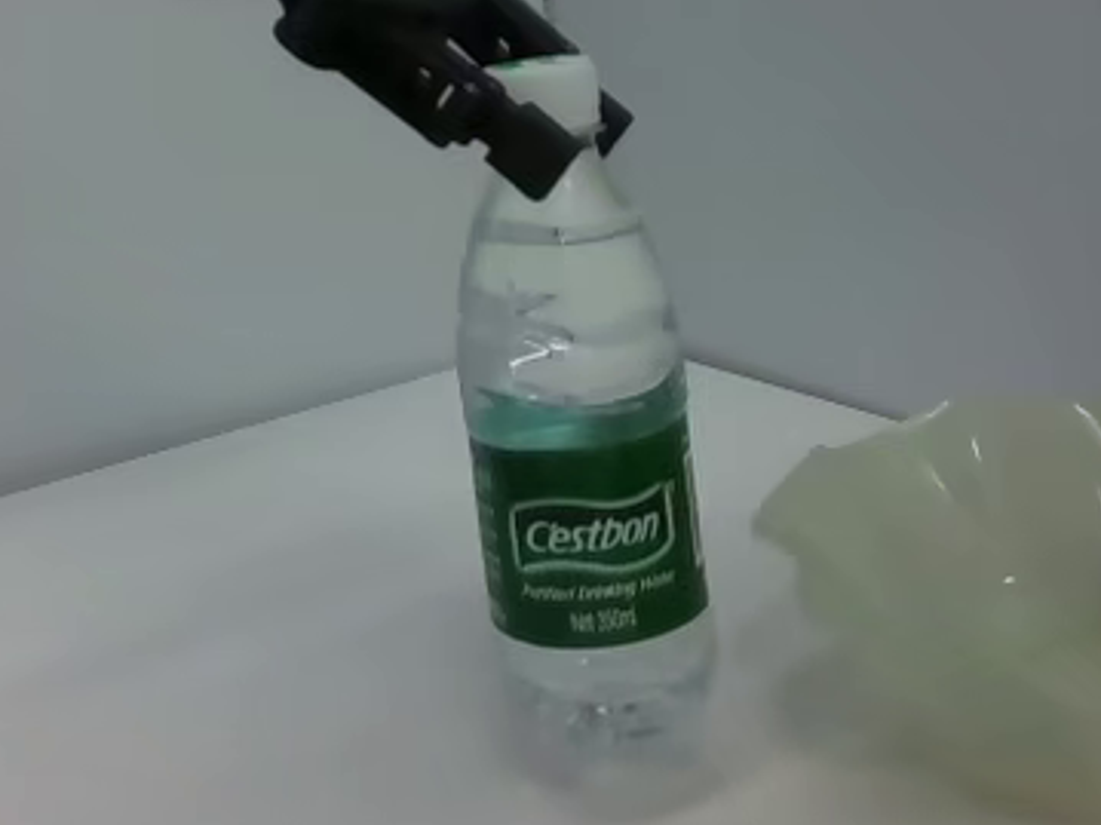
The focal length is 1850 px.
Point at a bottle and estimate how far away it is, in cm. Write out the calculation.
Position in the image: (571, 360)
Edge pixels: (548, 197), (623, 757)
Apparent size = sqrt((623 - 548)^2 + (757 - 197)^2) = 565 px
True size: about 15.4 cm
Distance from the camera = focal length * true size / apparent size = 1850 * 15.4 / 565 = 50.4 cm
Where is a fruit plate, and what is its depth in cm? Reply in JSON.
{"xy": [946, 538], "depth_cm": 58.0}
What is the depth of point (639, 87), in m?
0.92
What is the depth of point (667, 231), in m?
0.93
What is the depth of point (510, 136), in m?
0.48
